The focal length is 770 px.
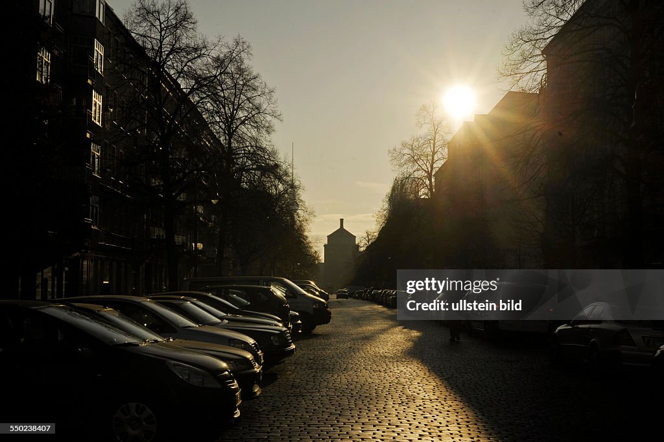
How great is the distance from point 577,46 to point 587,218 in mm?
21433

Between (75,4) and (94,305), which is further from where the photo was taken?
(75,4)

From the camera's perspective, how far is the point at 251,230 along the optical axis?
42688mm

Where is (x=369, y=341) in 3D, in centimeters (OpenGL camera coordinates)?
(120, -385, -2464)

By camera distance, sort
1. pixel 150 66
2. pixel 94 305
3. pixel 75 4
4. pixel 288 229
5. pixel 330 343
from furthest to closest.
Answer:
pixel 288 229, pixel 75 4, pixel 150 66, pixel 330 343, pixel 94 305

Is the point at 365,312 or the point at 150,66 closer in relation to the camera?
the point at 150,66

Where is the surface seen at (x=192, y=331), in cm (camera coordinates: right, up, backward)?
(-222, -175, -1220)

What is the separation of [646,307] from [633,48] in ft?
33.3

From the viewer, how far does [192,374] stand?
8344 millimetres

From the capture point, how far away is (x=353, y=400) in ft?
38.2

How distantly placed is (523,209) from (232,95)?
1841 centimetres

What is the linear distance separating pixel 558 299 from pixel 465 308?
520 cm

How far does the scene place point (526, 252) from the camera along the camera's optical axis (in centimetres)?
6253

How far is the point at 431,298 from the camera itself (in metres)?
53.7

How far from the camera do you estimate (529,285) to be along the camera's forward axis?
2336 centimetres

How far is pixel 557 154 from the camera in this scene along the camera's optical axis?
73.6 feet

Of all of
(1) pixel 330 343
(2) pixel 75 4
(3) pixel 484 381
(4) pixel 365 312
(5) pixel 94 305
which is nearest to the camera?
(5) pixel 94 305

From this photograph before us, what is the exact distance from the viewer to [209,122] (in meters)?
33.9

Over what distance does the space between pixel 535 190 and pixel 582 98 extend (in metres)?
3.95

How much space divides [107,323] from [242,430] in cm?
206

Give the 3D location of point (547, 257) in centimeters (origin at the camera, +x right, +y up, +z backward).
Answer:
(1104, -186, -3928)

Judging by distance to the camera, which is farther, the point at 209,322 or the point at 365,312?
the point at 365,312

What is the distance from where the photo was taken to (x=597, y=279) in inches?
1604
